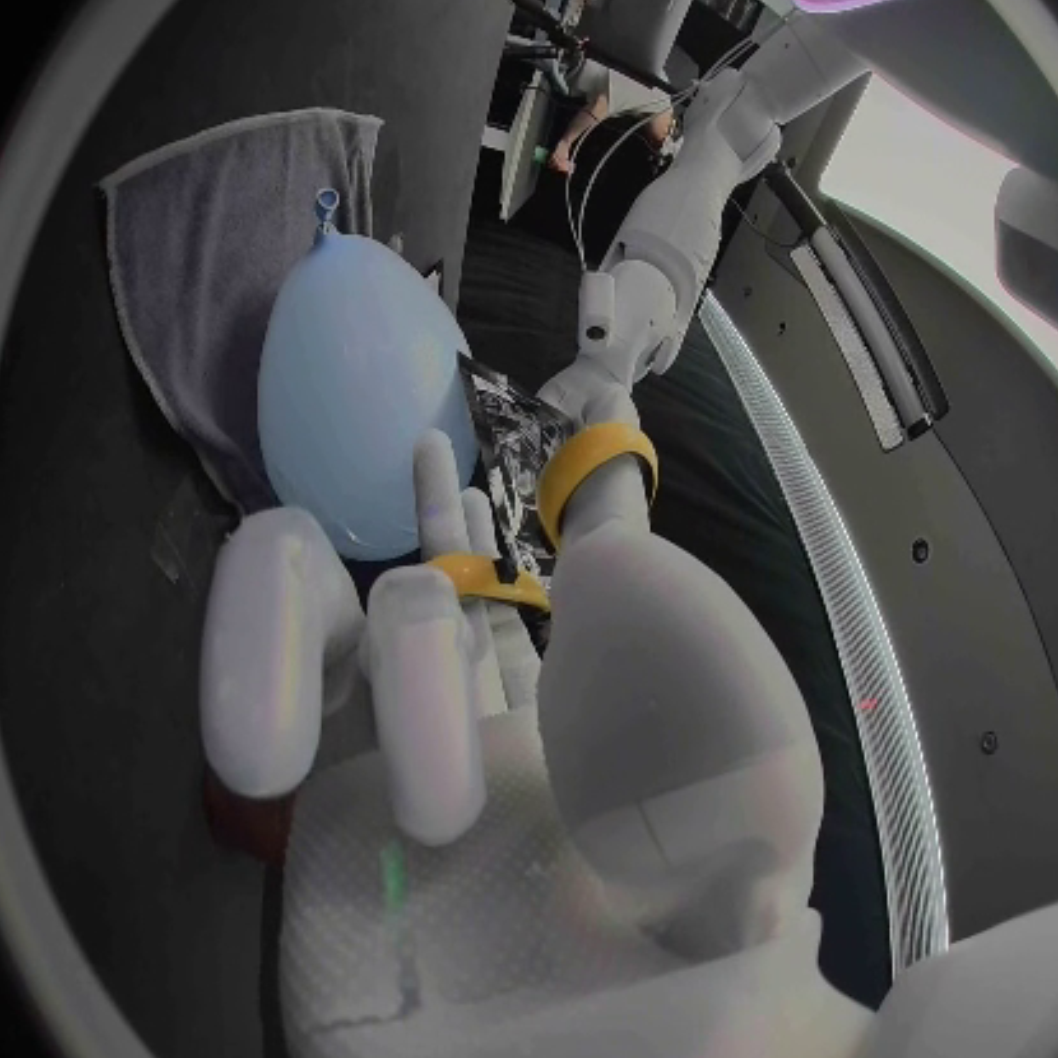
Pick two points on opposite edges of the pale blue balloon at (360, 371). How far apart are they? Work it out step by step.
Physical span ~ 16.8 cm
Edges: (347, 236), (380, 558)
Apparent span = sqrt((380 - 347)**2 + (558 - 236)**2) = 324 px
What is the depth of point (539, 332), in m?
1.49
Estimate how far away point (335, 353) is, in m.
0.15
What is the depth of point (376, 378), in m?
0.16
